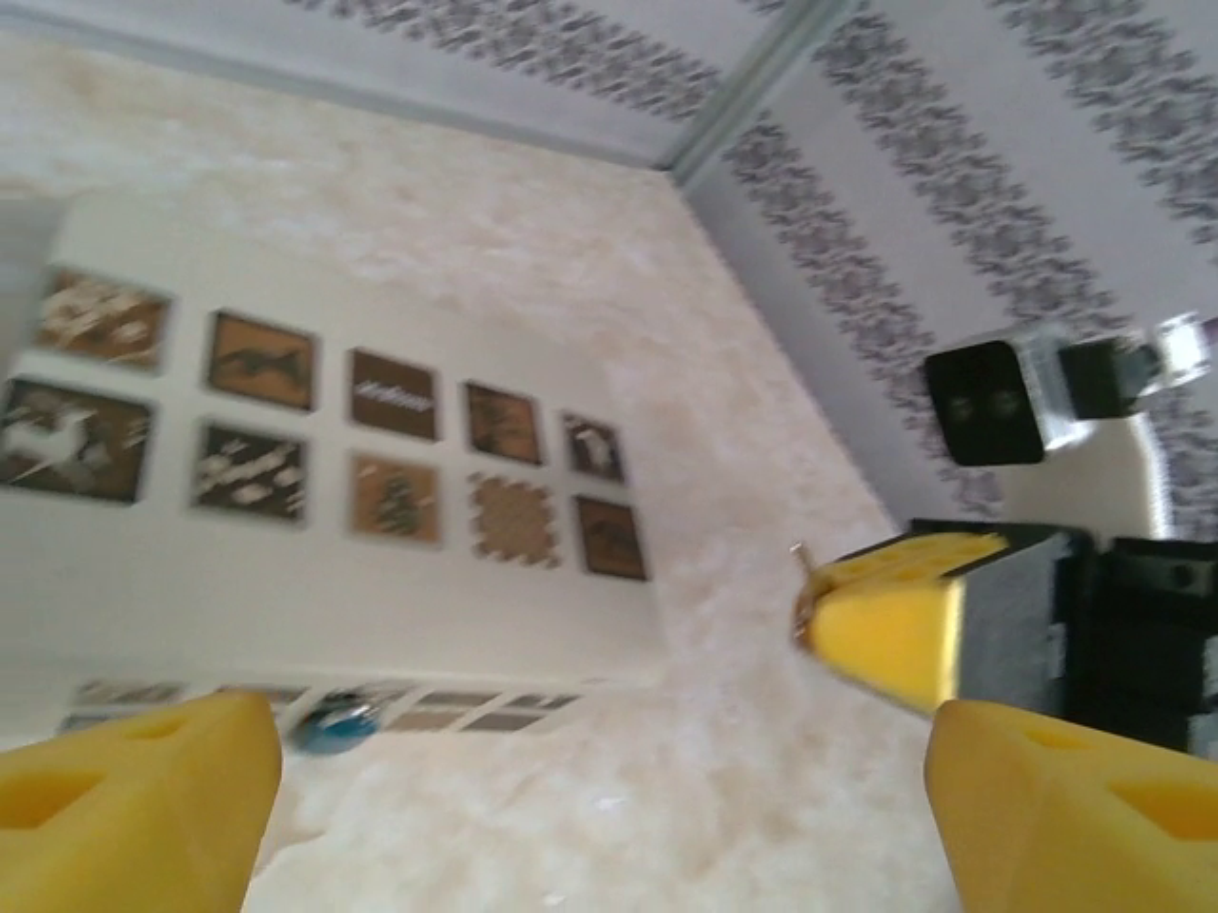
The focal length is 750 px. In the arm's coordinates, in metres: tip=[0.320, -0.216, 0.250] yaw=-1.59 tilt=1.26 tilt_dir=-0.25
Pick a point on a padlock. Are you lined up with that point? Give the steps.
Padlock: pixel (345, 723)
Going straight down, the gripper lands: below the image
Offset right in the image: about 0.027 m
Offset up in the image: about 0.073 m
Image right, in the arm's axes = (cos(yaw), sin(yaw)) = (cos(-1.59), sin(-1.59)) = (-0.019, -1.000)
Image up, in the arm's axes = (-sin(yaw), cos(yaw)) = (1.000, -0.019)
Move = offset right * image right + offset up * image up = 0.027 * (-0.019, -1.000) + 0.073 * (1.000, -0.019) = (0.072, -0.028) m
Goal = tip + move = (0.320, -0.216) + (0.072, -0.028) = (0.392, -0.244) m
Length of the move = sqrt(0.072^2 + (-0.028)^2) = 0.077 m
Lined up (within 0.02 m)? 0.077 >= 0.02, so no
